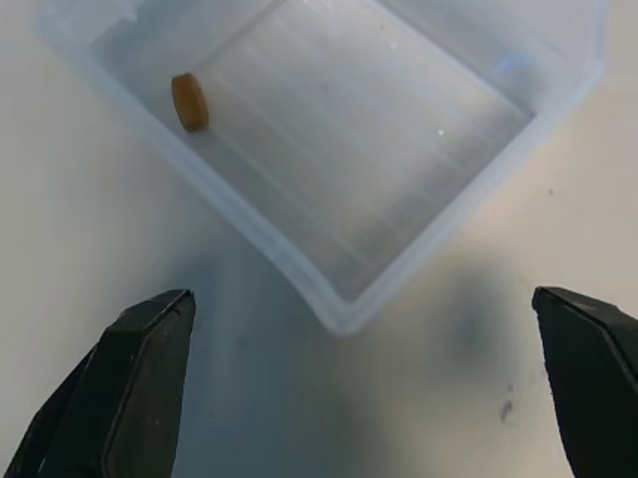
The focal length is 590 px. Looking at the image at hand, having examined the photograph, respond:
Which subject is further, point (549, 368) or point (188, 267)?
point (188, 267)

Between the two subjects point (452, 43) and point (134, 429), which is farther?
point (452, 43)

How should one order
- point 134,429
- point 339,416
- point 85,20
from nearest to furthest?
point 134,429, point 339,416, point 85,20

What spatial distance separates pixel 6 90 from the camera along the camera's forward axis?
21.6 centimetres

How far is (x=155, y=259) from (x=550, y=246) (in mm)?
120

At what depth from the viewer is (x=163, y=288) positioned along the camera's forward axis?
17.9 cm

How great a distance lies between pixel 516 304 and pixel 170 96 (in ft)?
0.44

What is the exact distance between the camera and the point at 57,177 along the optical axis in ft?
0.65

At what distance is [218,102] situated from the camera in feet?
0.67

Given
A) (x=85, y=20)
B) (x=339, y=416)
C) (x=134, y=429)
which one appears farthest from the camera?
(x=85, y=20)

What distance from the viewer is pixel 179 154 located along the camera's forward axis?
196mm

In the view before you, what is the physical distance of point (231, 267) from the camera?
181 millimetres

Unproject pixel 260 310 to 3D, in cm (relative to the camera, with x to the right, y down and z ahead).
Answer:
(-1.8, 2.1, 17.4)

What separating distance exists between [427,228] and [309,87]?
0.07m

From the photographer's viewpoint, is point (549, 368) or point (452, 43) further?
point (452, 43)

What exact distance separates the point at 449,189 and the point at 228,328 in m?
0.08

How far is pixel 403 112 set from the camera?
0.643 ft

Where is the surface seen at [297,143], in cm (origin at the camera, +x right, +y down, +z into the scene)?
(-0.7, -3.1, 19.4)

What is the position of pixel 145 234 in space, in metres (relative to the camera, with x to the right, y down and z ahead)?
(-0.056, -0.001, 0.187)

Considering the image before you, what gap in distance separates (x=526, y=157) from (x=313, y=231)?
0.233 feet

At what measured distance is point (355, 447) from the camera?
15.6cm

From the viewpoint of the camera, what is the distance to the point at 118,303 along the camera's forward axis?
0.585 feet

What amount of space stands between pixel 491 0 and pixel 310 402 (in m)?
0.15
